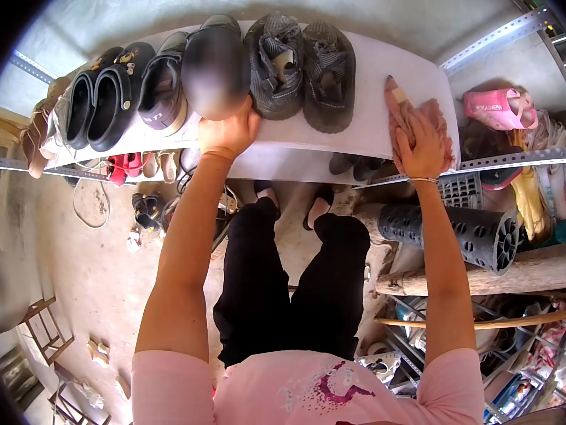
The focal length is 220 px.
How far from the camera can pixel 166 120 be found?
0.284 metres

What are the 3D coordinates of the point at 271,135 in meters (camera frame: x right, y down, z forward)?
(-0.020, -0.130, 0.354)

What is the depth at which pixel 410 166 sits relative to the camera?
1.143ft

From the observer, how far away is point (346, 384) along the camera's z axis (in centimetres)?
19.4

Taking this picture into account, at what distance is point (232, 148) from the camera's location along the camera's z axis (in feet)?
1.061

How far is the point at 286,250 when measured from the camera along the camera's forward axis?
100.8 centimetres

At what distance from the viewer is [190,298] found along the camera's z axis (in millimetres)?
192

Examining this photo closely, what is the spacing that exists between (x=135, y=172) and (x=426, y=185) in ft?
3.303

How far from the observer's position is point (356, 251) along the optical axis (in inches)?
22.50

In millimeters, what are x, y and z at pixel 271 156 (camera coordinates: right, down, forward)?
(-48, -221, 840)

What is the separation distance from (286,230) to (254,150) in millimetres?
395

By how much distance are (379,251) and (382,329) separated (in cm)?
51.2

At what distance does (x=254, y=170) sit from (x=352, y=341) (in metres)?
0.688

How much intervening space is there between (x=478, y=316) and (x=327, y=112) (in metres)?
1.348

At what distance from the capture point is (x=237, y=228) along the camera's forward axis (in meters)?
0.567

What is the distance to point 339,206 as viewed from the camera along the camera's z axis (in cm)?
100.3

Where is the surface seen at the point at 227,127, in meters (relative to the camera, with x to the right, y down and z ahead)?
(-0.084, -0.128, 0.303)
